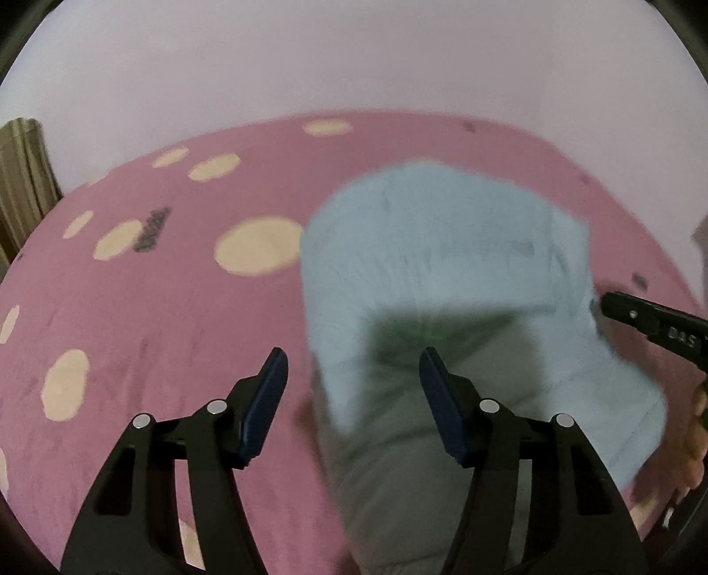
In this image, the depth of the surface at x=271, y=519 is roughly 4.8 inches.
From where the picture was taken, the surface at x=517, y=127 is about 28.4 inches away.
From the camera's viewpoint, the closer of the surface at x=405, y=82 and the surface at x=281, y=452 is the surface at x=281, y=452.
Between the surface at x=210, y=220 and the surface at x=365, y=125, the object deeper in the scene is the surface at x=365, y=125.
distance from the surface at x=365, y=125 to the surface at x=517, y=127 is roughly 23.8 inches
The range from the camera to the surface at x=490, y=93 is 24.8 inches.
